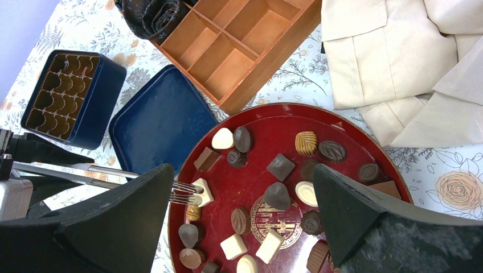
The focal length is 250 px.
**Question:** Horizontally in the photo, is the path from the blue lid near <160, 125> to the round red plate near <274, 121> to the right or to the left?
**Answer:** Right

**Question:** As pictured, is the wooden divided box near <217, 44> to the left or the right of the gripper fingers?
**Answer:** Left

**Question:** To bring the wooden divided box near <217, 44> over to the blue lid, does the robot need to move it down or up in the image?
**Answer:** Down

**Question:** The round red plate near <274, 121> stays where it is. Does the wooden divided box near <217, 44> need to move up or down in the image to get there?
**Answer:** Down

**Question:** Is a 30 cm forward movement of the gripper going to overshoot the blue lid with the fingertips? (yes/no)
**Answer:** Yes

